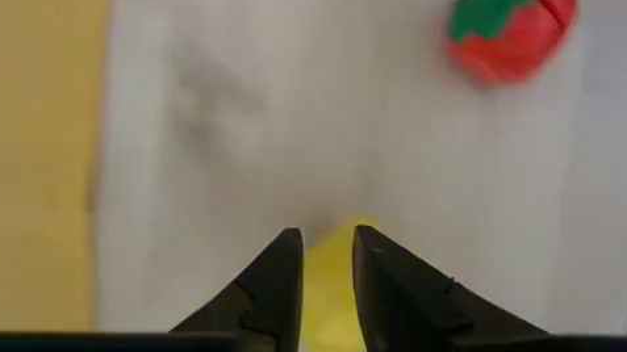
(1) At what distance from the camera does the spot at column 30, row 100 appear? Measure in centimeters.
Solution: Roughly 15.5 centimeters from the viewpoint.
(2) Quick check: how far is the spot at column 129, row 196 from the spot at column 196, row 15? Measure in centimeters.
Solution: 7.7 centimeters or so.
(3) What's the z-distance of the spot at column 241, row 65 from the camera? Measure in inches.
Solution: About 6.6 inches.
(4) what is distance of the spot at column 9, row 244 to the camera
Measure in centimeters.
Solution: About 15.5 centimeters.
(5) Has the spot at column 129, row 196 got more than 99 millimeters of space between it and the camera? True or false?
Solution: True.
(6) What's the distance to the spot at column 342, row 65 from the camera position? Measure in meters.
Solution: Approximately 0.173 meters.
